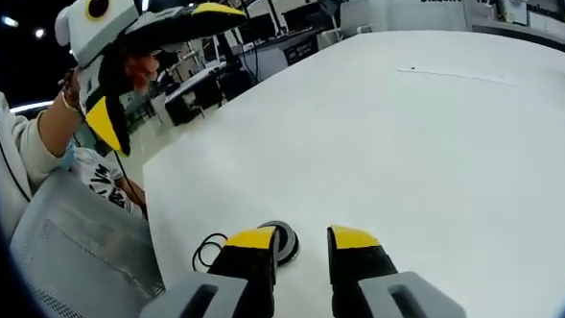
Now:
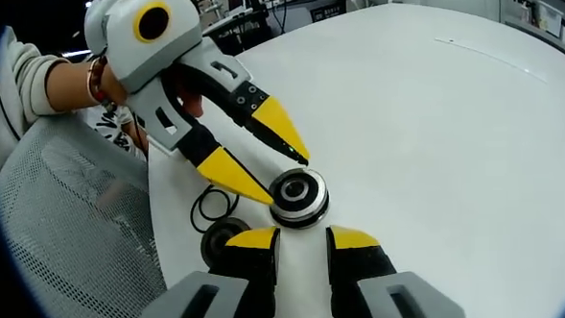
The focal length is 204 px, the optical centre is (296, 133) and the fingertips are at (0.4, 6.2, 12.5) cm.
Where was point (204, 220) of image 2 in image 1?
[204, 267]
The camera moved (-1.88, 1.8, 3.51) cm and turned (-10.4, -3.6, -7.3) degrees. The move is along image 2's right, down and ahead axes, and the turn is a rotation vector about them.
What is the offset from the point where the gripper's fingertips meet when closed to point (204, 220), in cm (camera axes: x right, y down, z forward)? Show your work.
In image 1: (204, 267)
Lens distortion: too large to triangulate
Estimated depth ≈ 15.1 cm
Right of the camera ≈ -7.9 cm
Down from the camera ≈ 7.5 cm
Offset = (right, down, depth) - fingertips = (-7.9, 7.5, 15.1) - (0.4, 6.2, 12.5) = (-8.3, 1.3, 2.6) cm
Would closing now pinch that exact spot? no
